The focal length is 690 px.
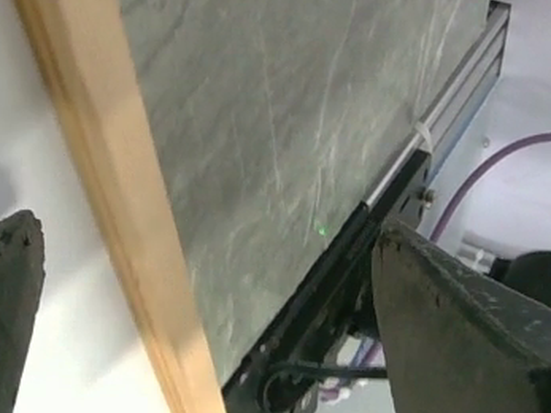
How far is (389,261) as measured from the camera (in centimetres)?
13.5

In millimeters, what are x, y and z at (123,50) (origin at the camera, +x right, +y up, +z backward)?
(-35, 36, -154)

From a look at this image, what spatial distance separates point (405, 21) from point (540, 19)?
246 millimetres

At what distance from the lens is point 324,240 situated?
37.6 cm

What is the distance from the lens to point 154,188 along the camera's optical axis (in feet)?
0.620

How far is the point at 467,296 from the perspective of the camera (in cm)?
10.0

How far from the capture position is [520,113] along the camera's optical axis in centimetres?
63.1

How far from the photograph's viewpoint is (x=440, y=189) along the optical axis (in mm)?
581

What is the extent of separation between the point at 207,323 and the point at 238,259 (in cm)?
2.9

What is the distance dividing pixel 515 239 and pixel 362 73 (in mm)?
437

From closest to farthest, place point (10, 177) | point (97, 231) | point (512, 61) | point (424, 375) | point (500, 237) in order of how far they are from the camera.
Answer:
1. point (424, 375)
2. point (10, 177)
3. point (97, 231)
4. point (512, 61)
5. point (500, 237)

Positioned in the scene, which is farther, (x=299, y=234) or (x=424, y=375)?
(x=299, y=234)

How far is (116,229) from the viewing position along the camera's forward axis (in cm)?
19.4

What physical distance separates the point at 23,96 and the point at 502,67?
0.532 m

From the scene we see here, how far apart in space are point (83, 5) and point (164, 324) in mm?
119

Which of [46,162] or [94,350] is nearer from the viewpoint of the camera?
[46,162]

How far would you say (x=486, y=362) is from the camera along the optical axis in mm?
86

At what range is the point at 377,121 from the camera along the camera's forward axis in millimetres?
387

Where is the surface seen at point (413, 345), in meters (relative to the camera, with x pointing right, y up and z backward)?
(0.023, -0.023, -0.119)

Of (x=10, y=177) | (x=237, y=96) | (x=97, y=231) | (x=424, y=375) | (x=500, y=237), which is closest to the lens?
(x=424, y=375)

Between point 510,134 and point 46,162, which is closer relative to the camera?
point 46,162

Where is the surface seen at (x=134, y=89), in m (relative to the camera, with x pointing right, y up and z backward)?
(-0.034, 0.028, -0.163)

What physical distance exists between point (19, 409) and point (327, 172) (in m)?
0.196
